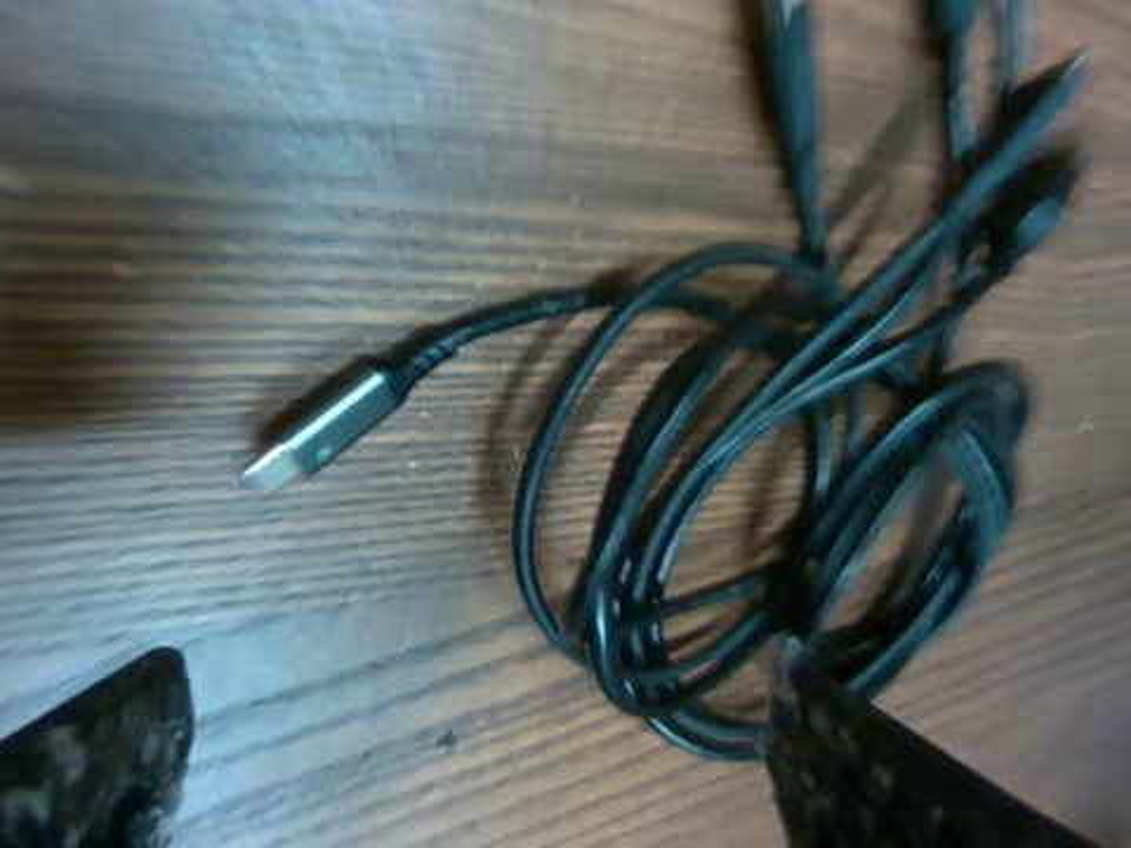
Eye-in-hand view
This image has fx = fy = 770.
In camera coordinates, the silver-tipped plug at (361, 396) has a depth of 5.5 in.
